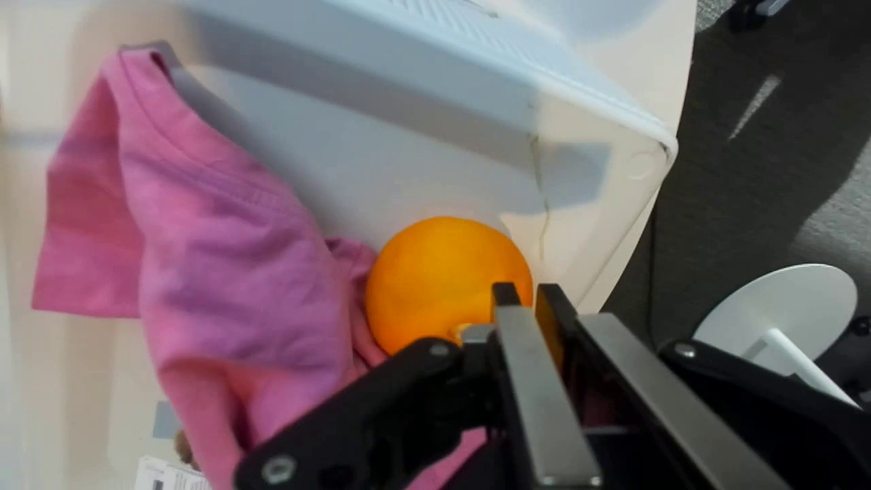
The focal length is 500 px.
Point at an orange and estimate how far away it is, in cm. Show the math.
Position in the image: (436, 272)
Edges: (367, 319), (514, 243)
Span in pixels = sqrt((514 - 367)**2 + (319 - 243)**2) = 165 px
Actual span ~ 8.0 cm
Depth = focal length * actual span / span in pixels = 500 * 8.0 / 165 = 24.2 cm
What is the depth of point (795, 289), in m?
1.639
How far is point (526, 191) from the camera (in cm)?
23.7
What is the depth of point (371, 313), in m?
0.238
